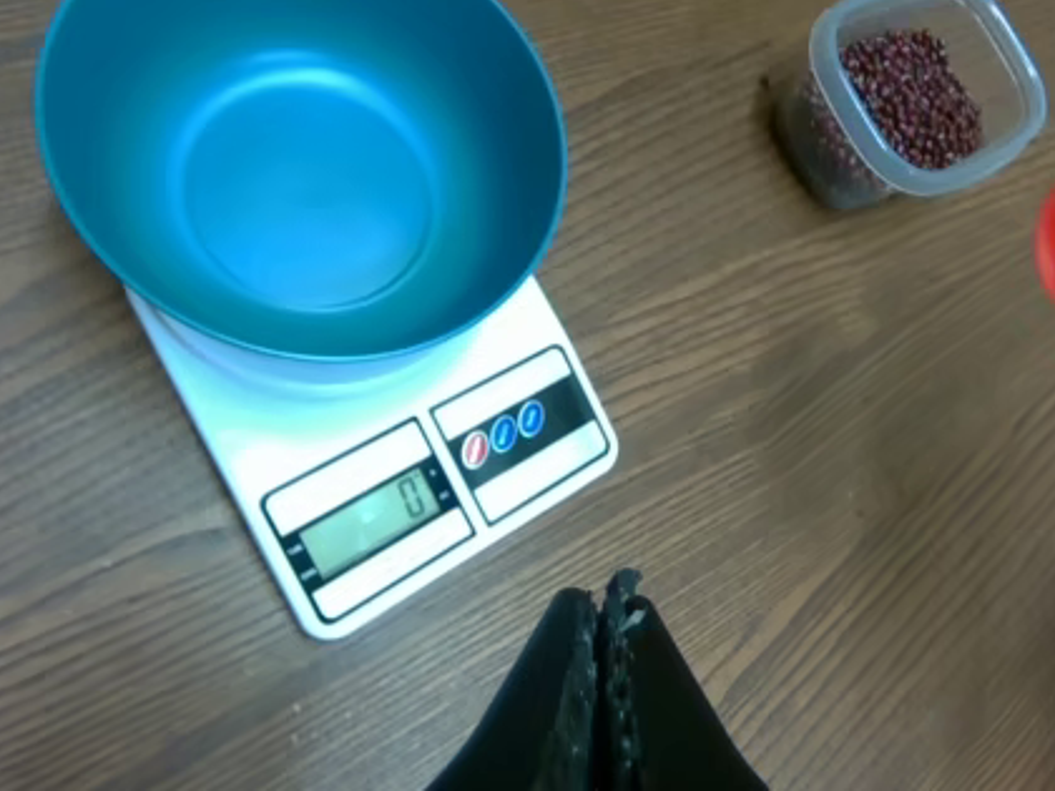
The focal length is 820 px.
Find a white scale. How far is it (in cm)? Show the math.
Position in the image: (398, 460)
Opposite edges: (222, 473), (548, 305)
Size in pixels = √((548 - 222)² + (473 - 305)²) = 367 px
True size ≈ 14.9 cm
Depth = focal length × true size / size in pixels = 820 × 14.9 / 367 = 33.3 cm
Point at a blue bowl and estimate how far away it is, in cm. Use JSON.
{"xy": [302, 116], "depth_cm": 32.7}
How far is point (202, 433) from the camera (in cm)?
30.1
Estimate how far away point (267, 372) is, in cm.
30.1
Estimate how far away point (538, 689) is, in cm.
6.8
